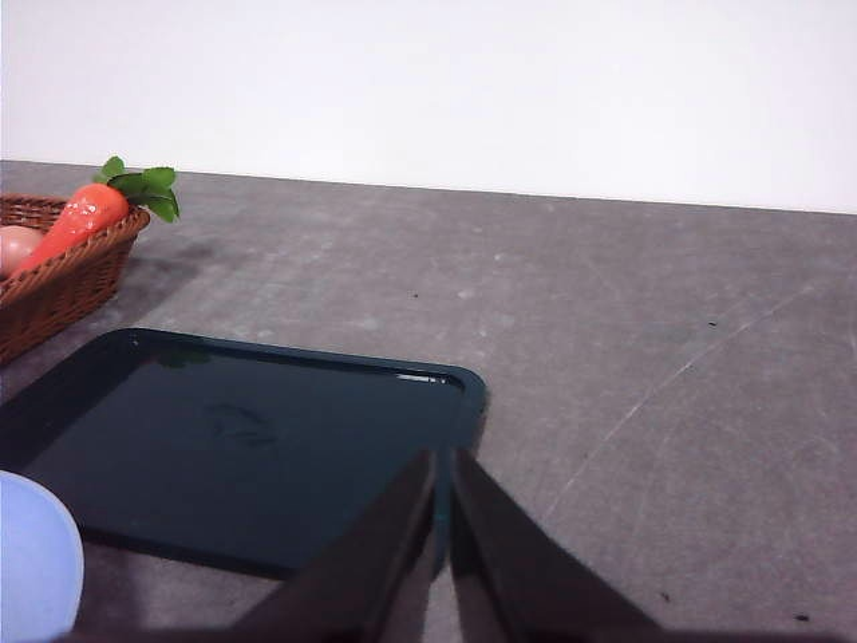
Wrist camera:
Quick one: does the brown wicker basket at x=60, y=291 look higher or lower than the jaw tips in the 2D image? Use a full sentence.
The brown wicker basket at x=60, y=291 is higher in the 2D image.
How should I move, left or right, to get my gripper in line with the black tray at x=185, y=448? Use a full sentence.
Compared with the jaws, the black tray at x=185, y=448 is off to the left.
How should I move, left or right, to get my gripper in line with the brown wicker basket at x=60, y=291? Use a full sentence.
Compared with the jaws, the brown wicker basket at x=60, y=291 is off to the left.
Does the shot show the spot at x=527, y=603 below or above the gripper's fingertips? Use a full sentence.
The spot at x=527, y=603 appears below the gripper's fingertips in the shot.
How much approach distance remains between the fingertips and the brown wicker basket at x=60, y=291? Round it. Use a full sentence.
The approach depth from the fingertips to the brown wicker basket at x=60, y=291 is about 29cm.
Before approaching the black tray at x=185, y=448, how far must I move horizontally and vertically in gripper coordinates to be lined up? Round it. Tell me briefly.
The gripper should go 14cm to the left and 11cm down.
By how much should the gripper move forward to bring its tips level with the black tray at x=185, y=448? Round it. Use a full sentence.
In the gripper's forward direction, the gap from the tips to the black tray at x=185, y=448 measures 17cm.
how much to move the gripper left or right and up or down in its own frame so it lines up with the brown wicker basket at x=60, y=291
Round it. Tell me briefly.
Move the gripper 26cm to the left and 6cm down.
